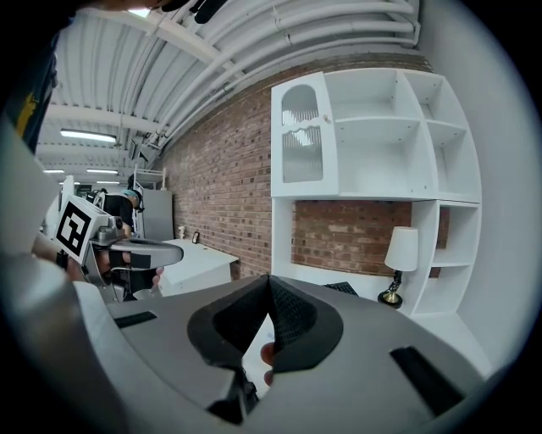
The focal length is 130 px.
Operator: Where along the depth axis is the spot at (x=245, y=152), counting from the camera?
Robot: It's about 42.7 in away.
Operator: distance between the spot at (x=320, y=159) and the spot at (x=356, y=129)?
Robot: 9.8 in
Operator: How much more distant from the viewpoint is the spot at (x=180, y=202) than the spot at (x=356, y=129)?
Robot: Around 53.5 in deeper.
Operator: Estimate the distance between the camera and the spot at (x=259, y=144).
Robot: About 39.5 in.
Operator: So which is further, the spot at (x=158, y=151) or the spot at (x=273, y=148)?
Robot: The spot at (x=158, y=151) is deeper.
